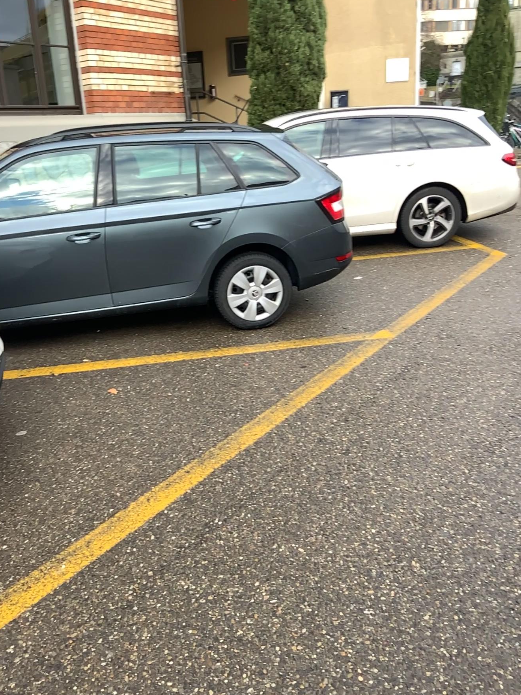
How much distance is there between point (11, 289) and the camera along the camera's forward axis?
13.9 feet

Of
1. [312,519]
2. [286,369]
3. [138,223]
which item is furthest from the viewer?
[138,223]

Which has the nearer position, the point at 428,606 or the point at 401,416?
the point at 428,606

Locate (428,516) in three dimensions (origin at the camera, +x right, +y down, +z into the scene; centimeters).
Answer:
(67, 68, 254)

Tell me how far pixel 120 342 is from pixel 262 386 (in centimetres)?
131

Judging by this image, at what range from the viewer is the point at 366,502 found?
2.65m

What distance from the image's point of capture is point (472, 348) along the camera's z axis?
413 cm

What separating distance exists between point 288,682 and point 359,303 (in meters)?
3.35

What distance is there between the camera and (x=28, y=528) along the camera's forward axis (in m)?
2.56

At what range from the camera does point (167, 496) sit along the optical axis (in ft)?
8.84

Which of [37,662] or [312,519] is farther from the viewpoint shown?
[312,519]

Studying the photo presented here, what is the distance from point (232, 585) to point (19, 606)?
73 cm

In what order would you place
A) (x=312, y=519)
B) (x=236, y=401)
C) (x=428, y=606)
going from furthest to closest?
1. (x=236, y=401)
2. (x=312, y=519)
3. (x=428, y=606)

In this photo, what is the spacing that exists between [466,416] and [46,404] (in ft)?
7.69

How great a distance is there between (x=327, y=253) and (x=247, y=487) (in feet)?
8.14

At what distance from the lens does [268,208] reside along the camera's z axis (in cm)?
448

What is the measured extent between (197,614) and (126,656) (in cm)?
26

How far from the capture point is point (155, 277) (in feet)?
14.5

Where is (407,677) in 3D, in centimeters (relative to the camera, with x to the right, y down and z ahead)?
(42, 95, 184)

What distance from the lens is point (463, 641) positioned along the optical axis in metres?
1.95

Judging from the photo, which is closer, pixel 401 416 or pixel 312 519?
pixel 312 519

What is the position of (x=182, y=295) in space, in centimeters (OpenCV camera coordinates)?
(-56, -38, 451)

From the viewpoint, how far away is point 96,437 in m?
3.27
